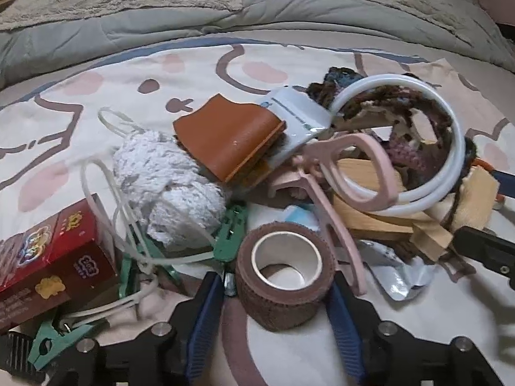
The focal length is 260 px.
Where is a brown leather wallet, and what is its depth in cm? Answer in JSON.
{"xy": [227, 134], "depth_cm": 13.8}
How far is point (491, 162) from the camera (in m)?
0.207
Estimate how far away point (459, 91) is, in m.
0.305
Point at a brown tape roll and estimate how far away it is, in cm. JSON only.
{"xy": [282, 301], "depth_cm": 9.4}
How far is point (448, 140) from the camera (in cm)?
11.2
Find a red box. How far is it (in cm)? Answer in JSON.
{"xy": [62, 260], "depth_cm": 8.3}
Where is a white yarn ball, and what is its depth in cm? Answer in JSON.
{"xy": [150, 167], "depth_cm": 11.8}
